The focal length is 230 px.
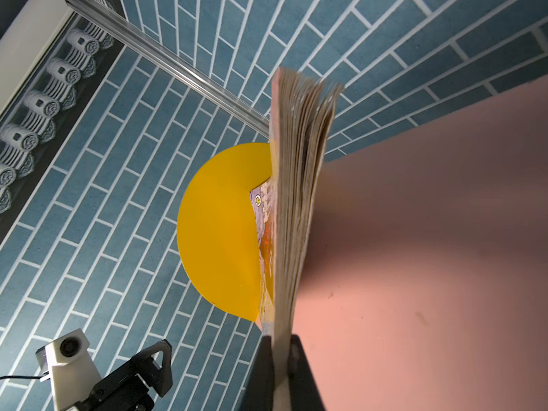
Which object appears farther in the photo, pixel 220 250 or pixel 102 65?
pixel 102 65

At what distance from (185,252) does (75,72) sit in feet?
1.787

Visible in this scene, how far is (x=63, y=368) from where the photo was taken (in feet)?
0.883

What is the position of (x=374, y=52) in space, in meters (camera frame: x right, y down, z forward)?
(0.152, -0.215, 0.356)

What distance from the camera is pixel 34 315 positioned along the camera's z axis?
1.564ft

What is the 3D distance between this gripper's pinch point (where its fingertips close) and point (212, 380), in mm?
654

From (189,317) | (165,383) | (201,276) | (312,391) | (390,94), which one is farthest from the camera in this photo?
(189,317)

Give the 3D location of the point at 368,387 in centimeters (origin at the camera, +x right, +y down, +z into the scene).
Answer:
(5.3, 9.5, 12.5)

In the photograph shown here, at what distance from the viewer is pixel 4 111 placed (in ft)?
1.570

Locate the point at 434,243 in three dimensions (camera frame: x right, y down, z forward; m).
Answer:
(0.089, 0.020, 0.126)

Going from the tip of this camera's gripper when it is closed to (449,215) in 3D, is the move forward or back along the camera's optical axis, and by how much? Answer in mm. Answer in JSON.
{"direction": "forward", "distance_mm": 33}

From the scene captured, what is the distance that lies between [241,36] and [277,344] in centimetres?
50.0

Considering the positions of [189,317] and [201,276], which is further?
[189,317]

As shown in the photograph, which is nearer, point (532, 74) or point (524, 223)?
point (524, 223)

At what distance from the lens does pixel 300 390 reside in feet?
0.199

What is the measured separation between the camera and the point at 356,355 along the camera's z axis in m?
0.139

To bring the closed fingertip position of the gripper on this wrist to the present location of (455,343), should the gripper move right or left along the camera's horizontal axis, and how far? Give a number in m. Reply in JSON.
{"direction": "right", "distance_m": 0.080}

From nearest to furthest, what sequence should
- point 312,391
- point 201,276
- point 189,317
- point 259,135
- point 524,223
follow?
point 312,391, point 524,223, point 201,276, point 189,317, point 259,135

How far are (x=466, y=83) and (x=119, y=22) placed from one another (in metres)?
0.695

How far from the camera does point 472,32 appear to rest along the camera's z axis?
28.1cm

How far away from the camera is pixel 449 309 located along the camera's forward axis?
10.7 centimetres

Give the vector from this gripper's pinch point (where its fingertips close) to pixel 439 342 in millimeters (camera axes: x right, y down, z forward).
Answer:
(77, 6, 13)

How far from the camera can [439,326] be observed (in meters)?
0.107

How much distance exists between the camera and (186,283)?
587mm

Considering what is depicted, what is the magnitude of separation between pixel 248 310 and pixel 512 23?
42.0 centimetres

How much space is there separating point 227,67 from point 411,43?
374mm

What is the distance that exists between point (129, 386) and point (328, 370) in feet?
0.946
